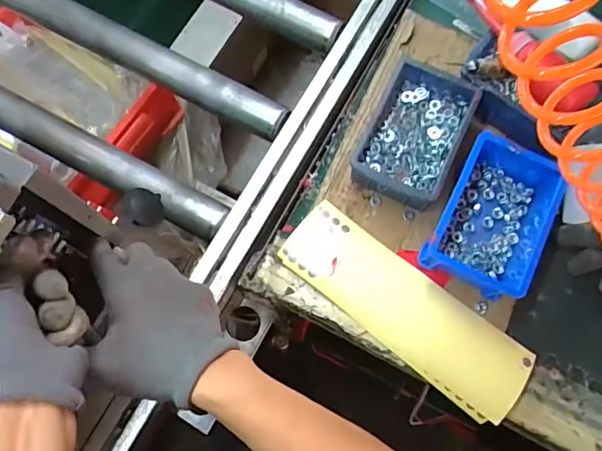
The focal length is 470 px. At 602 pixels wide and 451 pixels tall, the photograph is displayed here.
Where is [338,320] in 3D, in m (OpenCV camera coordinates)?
(0.038, 0.096, 0.470)

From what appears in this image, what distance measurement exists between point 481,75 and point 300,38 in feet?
0.809

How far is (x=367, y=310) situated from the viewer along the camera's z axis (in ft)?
1.541

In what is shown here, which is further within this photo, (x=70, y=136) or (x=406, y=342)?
(x=70, y=136)

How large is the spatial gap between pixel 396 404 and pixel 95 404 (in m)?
0.569

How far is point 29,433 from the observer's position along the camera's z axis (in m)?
0.245

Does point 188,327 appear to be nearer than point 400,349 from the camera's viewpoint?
Yes

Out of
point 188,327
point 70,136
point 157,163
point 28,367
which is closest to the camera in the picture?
point 28,367

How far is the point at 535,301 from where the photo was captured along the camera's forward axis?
0.481 meters

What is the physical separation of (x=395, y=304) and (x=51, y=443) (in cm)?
31.8

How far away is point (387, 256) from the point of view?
0.478 m

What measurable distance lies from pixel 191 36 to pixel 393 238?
59.7cm

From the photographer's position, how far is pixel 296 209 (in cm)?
50.7

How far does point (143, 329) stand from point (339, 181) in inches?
10.71

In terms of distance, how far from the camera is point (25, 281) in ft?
0.981

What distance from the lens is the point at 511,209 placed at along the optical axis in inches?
19.55

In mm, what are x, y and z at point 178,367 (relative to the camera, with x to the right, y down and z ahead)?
(-84, 98, 320)

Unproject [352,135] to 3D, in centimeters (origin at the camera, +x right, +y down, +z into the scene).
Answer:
(5.9, -10.2, 53.2)

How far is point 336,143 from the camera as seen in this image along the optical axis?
52.9 cm

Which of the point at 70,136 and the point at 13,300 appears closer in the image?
the point at 13,300

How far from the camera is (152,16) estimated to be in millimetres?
1567

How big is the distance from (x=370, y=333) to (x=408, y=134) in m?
0.216

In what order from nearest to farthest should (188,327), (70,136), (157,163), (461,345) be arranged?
1. (188,327)
2. (461,345)
3. (70,136)
4. (157,163)
